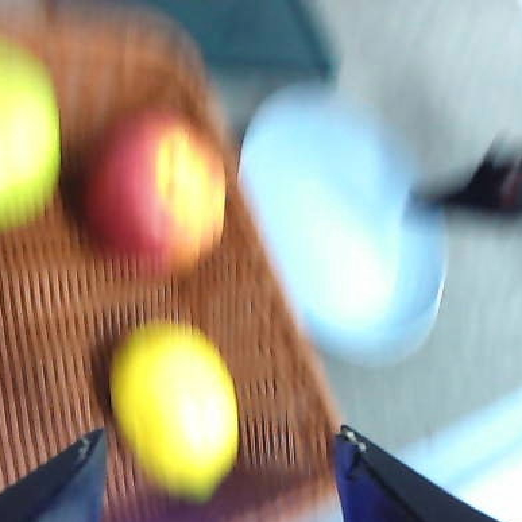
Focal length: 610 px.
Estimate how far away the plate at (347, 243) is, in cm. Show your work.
True size ≈ 23.7 cm
Edges: (291, 89), (404, 356)
Size in the image = √((404 − 291)² + (356 − 89)²) = 290 px
Distance from the camera = focal length × true size ÷ size in the image = 610 × 23.7 ÷ 290 = 49.9 cm
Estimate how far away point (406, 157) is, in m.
0.57
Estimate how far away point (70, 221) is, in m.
0.34
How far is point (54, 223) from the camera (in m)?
0.34
